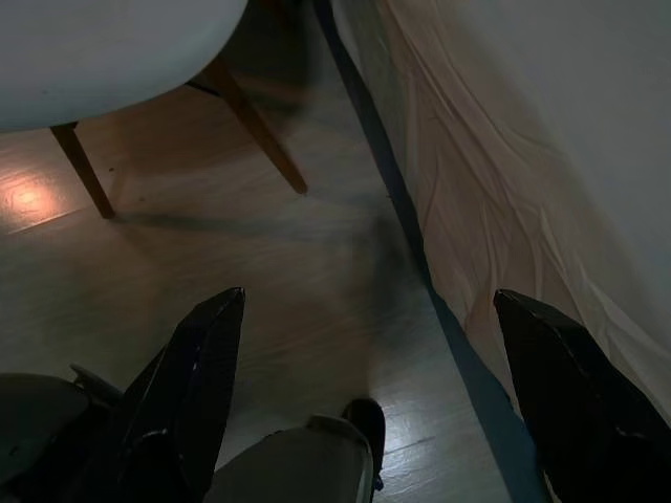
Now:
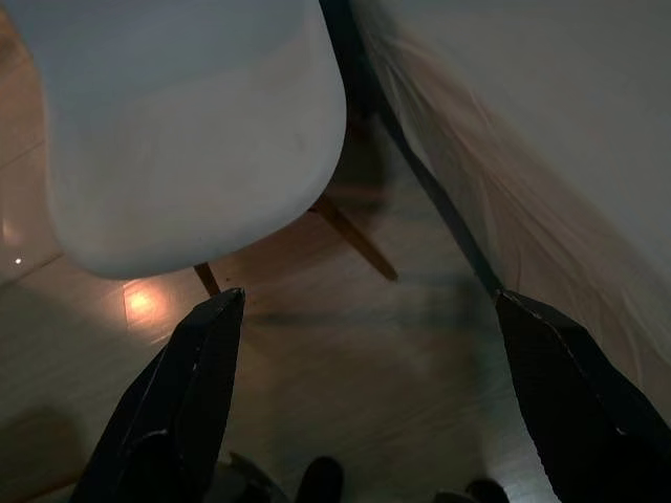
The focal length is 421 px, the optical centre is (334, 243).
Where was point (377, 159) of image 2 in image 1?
[303, 55]
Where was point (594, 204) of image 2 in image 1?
[535, 105]
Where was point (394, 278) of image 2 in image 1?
[304, 191]
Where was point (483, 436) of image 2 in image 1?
[371, 358]
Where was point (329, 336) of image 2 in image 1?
[225, 246]
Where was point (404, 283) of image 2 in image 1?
[313, 198]
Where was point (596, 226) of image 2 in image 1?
[530, 132]
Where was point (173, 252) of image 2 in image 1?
[4, 103]
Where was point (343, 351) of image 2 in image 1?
[238, 263]
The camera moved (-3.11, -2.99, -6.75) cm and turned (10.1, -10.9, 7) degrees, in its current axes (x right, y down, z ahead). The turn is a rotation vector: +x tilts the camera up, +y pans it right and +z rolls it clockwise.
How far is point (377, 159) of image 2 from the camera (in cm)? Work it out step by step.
Match in image 1: (303, 55)
Lens distortion: small
Corrected for the turn = (303, 55) rotated by (-10.1, 10.9, -7) degrees = (366, 138)
Shift in y = 138 − 159 = -21 px
Pixels from centre = 138 − 243 = -105 px
Depth = (focal length × move down − pixels from centre × move ahead) / shift = (421 × (-2.99) − (-105) × (-6.75)) / (-21) = (-1258.79 − 708.75) / (-21) = -1967.54 / (-21) = 93.7 cm
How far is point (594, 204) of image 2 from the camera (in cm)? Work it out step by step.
Match in image 1: (535, 105)
Lens distortion: small
Corrected for the turn = (535, 105) rotated by (-10.1, 10.9, -7) degrees = (615, 143)
Shift in y = 143 − 204 = -61 px
Pixels from centre = 143 − 243 = -100 px
Depth = (focal length × move down − pixels from centre × move ahead) / shift = (421 × (-2.99) − (-100) × (-6.75)) / (-61) = (-1258.79 − 675) / (-61) = -1933.79 / (-61) = 31.7 cm
